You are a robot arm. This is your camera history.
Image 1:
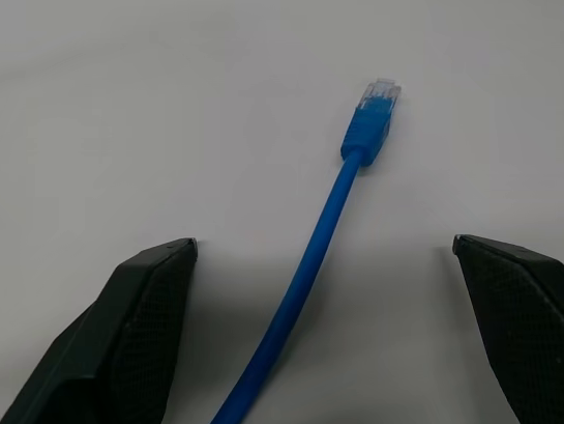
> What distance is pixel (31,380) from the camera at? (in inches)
2.3 inches.
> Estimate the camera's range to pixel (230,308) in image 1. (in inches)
3.8 inches.
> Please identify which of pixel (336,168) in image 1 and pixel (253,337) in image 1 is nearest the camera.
Pixel (253,337) in image 1.
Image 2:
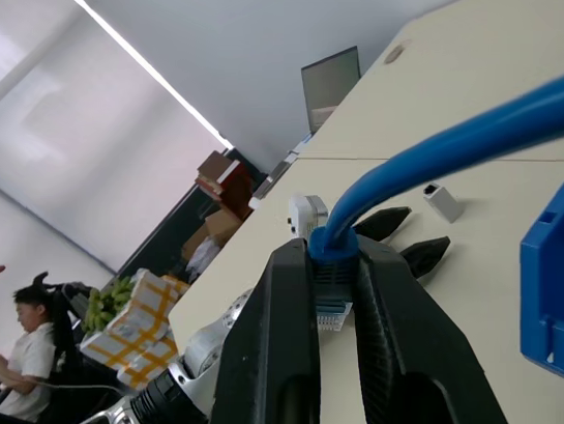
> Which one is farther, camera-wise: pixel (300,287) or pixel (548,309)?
Pixel (548,309).
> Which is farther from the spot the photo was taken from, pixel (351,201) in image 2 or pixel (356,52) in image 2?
Pixel (356,52) in image 2.
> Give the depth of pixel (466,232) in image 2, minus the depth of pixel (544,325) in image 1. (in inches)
10.7 inches.
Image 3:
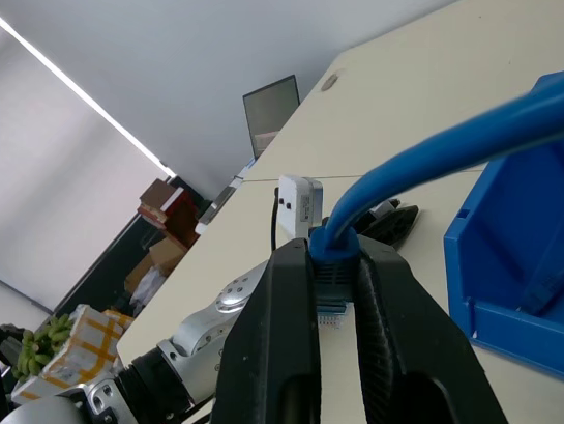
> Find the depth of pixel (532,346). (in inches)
7.9 inches.
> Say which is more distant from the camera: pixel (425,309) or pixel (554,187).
Pixel (554,187).
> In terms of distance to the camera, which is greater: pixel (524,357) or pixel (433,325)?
Pixel (524,357).
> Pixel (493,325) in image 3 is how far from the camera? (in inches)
8.5 inches.
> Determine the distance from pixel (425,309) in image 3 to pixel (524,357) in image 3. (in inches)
7.1 inches.
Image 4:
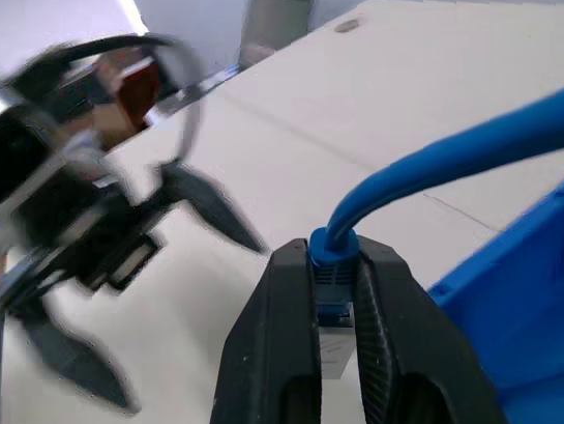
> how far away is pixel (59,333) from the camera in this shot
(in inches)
7.2 inches.
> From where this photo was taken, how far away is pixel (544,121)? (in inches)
1.7 inches.
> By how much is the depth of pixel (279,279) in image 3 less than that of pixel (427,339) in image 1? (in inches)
1.0 inches.
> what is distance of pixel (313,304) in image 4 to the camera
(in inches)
2.8 inches.
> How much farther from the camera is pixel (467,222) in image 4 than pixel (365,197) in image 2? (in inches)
9.7 inches.
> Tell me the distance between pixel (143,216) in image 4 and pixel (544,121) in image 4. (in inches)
7.7 inches.
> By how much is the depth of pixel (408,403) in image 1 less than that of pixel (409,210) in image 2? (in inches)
12.5 inches.
